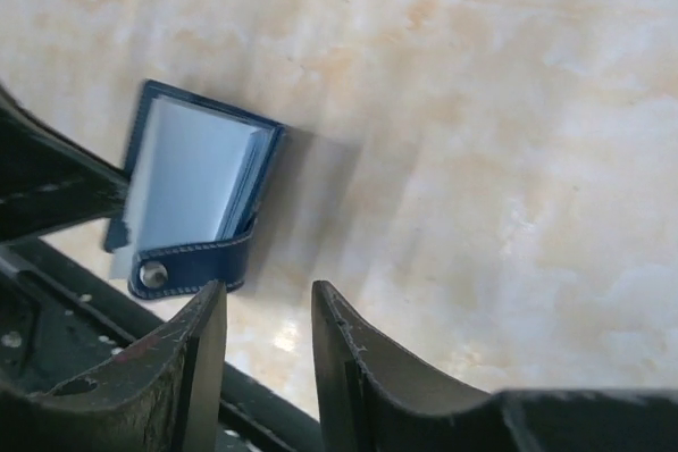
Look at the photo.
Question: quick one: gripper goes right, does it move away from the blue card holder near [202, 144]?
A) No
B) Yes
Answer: B) Yes

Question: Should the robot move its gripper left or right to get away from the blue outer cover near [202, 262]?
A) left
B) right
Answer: B) right

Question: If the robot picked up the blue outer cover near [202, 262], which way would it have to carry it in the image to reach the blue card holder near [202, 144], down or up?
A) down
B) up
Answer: B) up

